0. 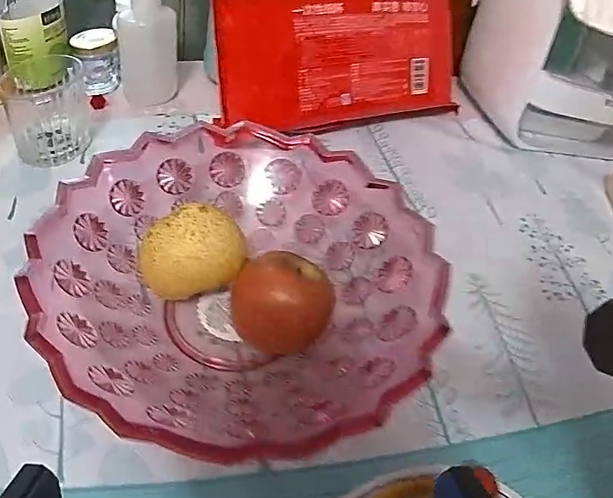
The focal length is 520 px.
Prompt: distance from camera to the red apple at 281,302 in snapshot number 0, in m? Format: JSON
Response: {"result_m": 0.321}

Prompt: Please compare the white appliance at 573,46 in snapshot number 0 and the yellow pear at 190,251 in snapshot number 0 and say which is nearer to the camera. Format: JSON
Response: {"result": "yellow pear"}

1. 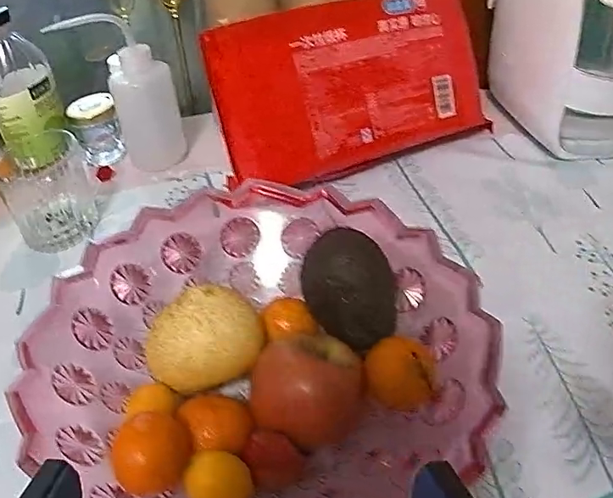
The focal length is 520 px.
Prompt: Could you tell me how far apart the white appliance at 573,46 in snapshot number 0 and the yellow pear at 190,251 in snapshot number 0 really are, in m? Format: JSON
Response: {"result_m": 0.463}

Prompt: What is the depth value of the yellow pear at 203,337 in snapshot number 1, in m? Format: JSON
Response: {"result_m": 0.281}

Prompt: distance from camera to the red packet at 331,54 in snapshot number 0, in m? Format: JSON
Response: {"result_m": 0.484}

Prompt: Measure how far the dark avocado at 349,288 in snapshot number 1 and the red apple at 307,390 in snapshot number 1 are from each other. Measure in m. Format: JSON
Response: {"result_m": 0.066}

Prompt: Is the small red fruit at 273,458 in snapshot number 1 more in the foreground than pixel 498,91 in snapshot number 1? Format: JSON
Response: {"result": true}

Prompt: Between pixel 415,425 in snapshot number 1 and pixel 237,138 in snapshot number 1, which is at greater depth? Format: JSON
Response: {"result": "pixel 237,138 in snapshot number 1"}

